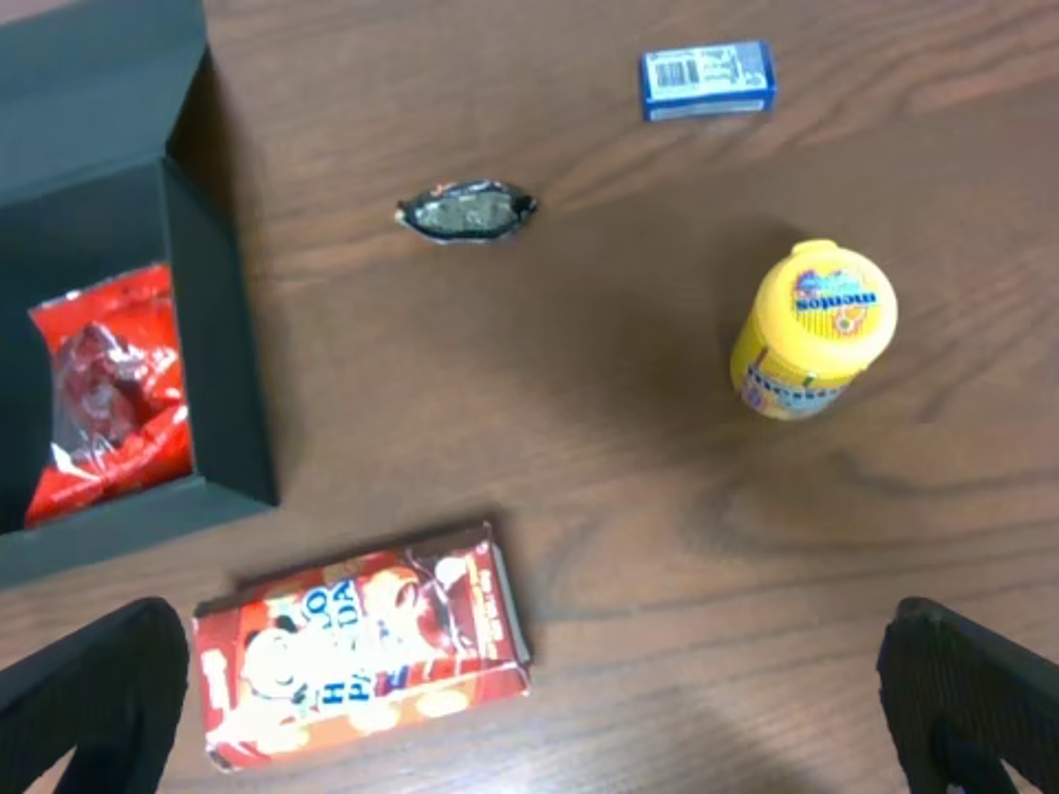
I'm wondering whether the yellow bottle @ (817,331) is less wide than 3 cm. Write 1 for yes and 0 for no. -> 0
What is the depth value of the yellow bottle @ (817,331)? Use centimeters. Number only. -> 29.3
